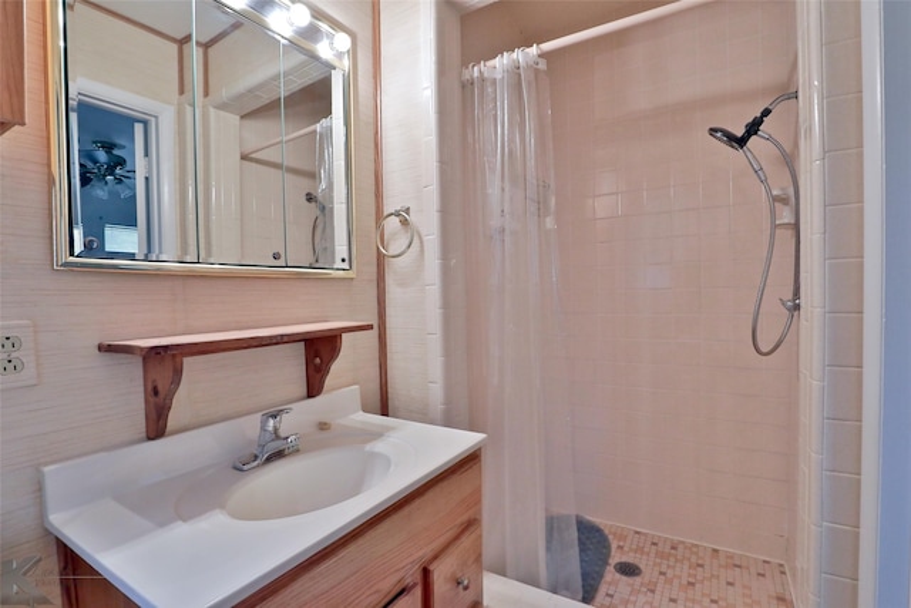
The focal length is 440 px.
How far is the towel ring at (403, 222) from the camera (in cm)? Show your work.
Edges: (397, 208), (396, 258)
True size ~ 16.5 cm
Apparent size = sqrt((397 - 396)**2 + (258 - 208)**2) = 50 px
Distance from the camera = focal length * true size / apparent size = 440 * 16.5 / 50 = 145.2 cm
